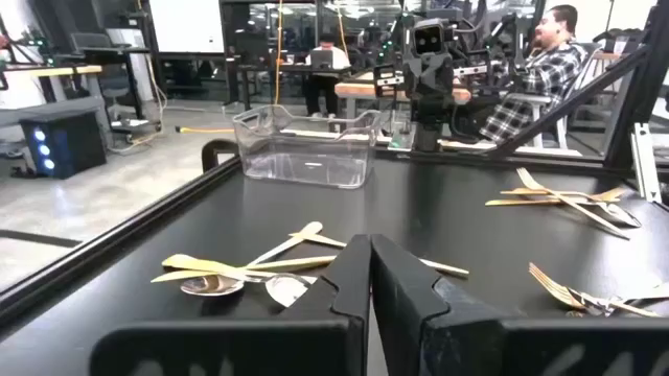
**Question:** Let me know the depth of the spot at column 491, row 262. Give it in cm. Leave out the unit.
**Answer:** 39

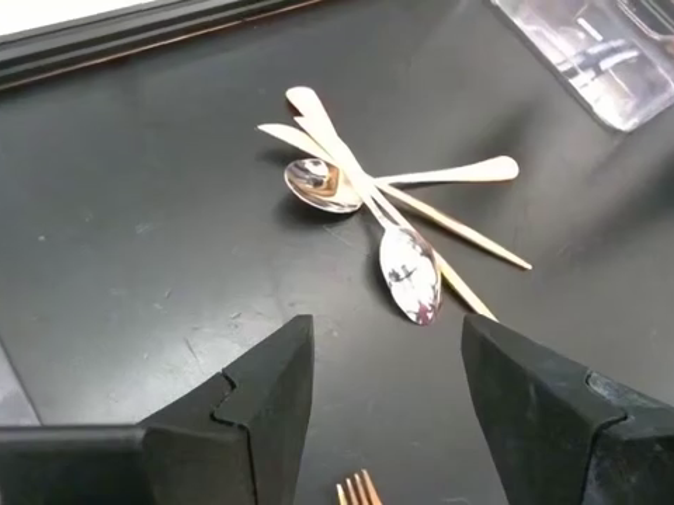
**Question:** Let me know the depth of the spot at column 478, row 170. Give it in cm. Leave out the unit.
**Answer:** 36

